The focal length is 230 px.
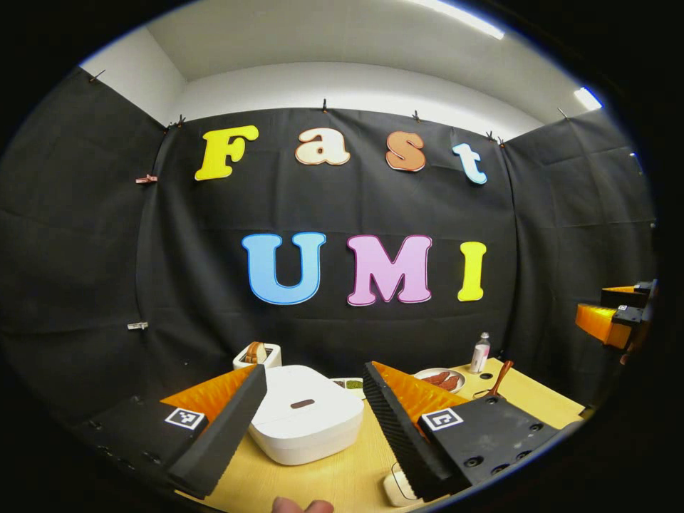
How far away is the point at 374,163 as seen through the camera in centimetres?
89.3

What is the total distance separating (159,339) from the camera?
0.68 m

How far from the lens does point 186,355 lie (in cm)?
72.4

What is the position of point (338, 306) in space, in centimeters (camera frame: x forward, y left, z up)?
(84.8, 1.2, -21.4)

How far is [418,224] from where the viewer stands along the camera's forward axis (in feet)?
2.88

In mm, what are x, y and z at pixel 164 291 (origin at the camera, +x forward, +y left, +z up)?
(733, 736, -167)

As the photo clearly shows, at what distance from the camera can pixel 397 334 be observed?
2.743 feet

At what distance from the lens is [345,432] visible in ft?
0.97

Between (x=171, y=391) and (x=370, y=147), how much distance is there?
1556 mm

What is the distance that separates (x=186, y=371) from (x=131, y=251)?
0.65 meters

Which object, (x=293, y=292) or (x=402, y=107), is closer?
(x=293, y=292)

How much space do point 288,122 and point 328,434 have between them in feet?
4.13

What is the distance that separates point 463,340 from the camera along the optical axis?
860mm

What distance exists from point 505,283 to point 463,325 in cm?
34.8

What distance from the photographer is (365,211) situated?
890 mm

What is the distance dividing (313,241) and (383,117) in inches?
31.13

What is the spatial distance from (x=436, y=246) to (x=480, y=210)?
35.3 centimetres

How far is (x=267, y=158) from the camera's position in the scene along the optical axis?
857 mm

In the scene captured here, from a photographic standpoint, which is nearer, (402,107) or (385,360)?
(385,360)

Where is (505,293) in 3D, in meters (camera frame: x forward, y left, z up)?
(0.918, -0.833, -0.198)

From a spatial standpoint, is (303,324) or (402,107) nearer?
(303,324)
